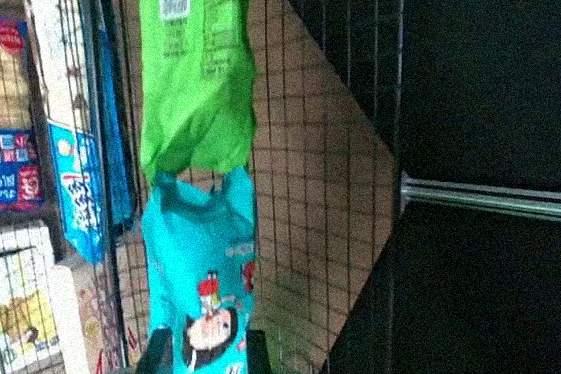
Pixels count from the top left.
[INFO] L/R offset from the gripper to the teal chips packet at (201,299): 0.005 metres to the left
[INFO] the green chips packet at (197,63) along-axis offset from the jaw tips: 0.018 metres
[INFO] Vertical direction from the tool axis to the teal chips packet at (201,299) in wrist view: Up
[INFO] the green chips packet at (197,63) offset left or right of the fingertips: 0.006 metres to the left
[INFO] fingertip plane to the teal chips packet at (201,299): 0.014 metres
